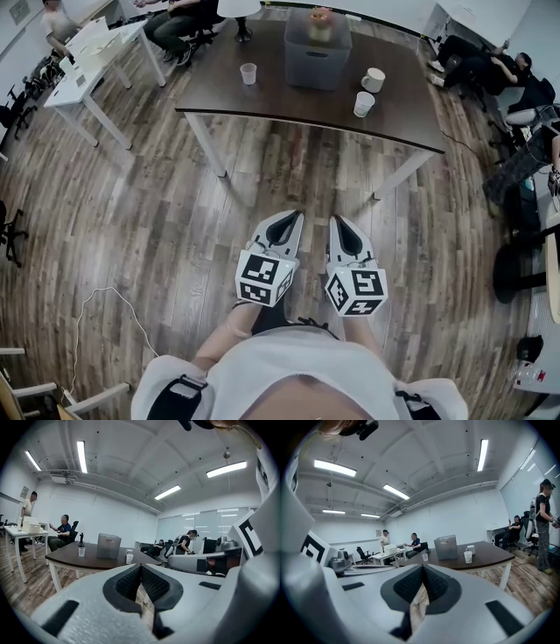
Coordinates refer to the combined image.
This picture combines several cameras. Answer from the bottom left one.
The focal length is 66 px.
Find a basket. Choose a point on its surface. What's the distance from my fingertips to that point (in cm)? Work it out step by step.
Where the fingertips would meet: pixel (144, 562), depth ≈ 11.0 cm
Basket: pixel (108, 546), depth ≈ 62.1 cm
Forward = object depth - fingertip depth = 62.1 - 11.0 = 51.1 cm
Right of the fingertips ≈ -32.3 cm
Down from the fingertips ≈ 8.9 cm
Straight-line distance = √(forward² + right² + down²) = √(51.1² + (-32.3)² + 8.9²) = 61.1 cm
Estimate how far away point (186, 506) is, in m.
2.616
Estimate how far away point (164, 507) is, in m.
3.883
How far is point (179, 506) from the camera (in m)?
2.978
